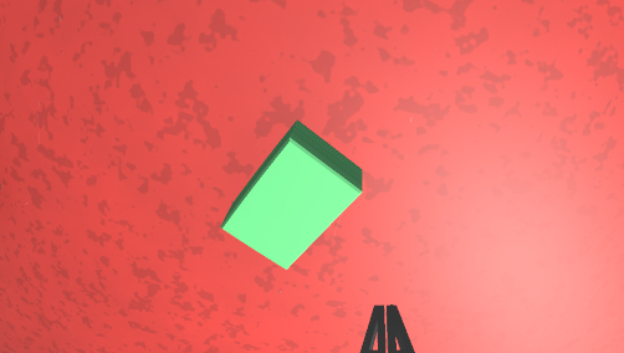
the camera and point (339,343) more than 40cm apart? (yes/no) No
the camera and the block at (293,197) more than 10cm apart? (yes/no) Yes
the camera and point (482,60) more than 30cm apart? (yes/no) No
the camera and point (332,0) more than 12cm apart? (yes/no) Yes
